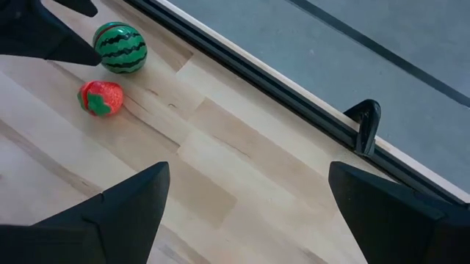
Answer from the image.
Sliding the red strawberry @ [100, 95] over to the striped melon would move it in the image in this vertical direction: up.
Looking at the red strawberry @ [100, 95], you'd find the gripper off to the right in this shot.
Side of the striped melon the gripper is on (as seen in the image): right
